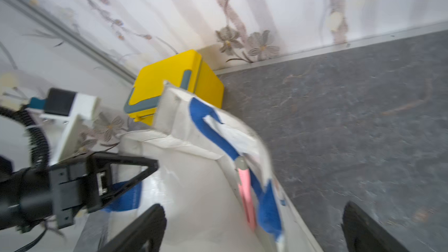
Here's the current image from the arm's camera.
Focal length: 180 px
How far left or right of the fingertips is the yellow box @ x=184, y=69? Maybe 16.6 centimetres left.
Along the gripper's axis, how far is the yellow box ahead of the jaws? 37.7 centimetres from the fingertips.
